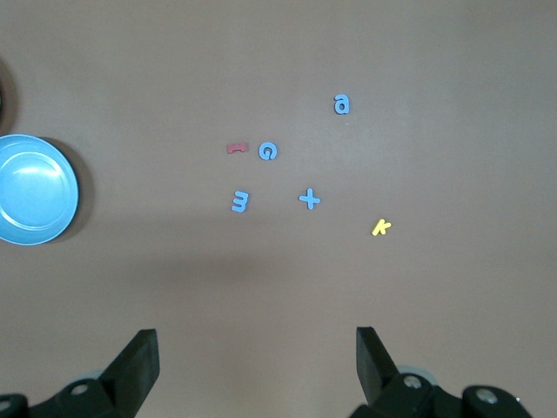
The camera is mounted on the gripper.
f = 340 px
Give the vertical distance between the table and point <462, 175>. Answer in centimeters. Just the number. 0.0
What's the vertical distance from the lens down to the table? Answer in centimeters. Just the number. 61.5
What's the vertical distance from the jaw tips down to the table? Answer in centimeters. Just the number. 45.9
